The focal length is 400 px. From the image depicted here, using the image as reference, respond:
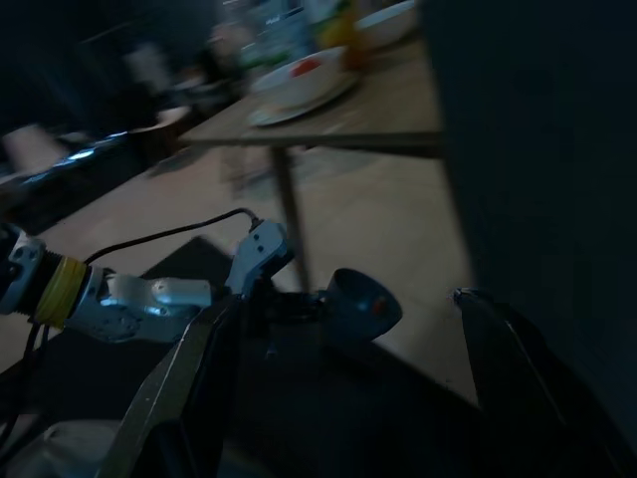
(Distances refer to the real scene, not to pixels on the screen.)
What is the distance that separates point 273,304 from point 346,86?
34.1cm

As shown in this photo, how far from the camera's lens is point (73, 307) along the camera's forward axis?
32.0cm

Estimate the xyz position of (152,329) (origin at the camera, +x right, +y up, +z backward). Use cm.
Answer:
(-15.1, -8.6, -35.9)

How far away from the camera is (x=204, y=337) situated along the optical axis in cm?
8.3

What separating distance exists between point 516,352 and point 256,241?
31.1cm

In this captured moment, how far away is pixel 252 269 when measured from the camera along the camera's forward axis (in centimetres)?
36.5

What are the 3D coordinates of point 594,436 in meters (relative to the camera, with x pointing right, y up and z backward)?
(0.045, -0.033, -0.065)

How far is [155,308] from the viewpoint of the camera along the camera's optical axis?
1.156 ft

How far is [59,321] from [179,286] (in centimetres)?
9.5

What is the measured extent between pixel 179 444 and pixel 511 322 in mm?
69

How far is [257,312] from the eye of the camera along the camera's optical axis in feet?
1.29

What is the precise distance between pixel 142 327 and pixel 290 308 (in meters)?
0.14

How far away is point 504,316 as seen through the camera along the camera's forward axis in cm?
8.8

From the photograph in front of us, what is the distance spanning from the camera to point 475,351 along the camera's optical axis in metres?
0.10

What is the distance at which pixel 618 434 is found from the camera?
0.217 ft

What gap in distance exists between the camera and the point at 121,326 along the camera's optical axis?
34.4 cm

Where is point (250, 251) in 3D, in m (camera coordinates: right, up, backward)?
(-0.065, -0.017, -0.373)

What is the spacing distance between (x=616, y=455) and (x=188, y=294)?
13.34 inches
